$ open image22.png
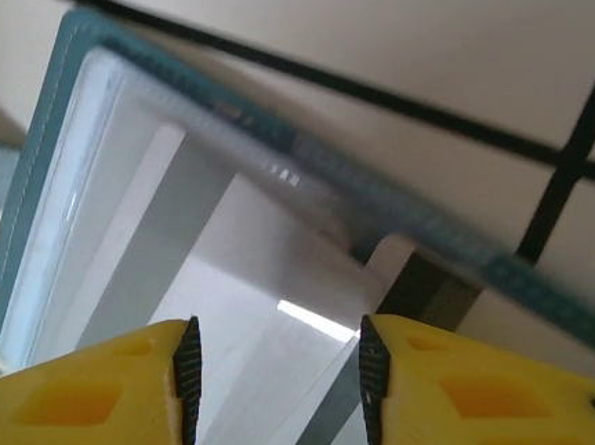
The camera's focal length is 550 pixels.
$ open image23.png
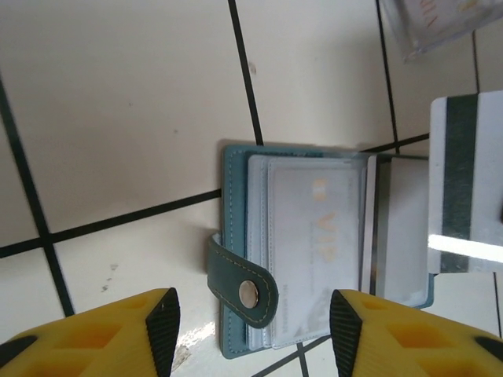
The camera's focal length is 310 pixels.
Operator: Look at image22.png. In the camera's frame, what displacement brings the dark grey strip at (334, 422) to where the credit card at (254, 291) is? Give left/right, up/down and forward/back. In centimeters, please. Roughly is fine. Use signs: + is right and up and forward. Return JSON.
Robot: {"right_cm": -2, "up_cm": 3, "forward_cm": 0}
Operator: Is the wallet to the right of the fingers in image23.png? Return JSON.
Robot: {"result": true}
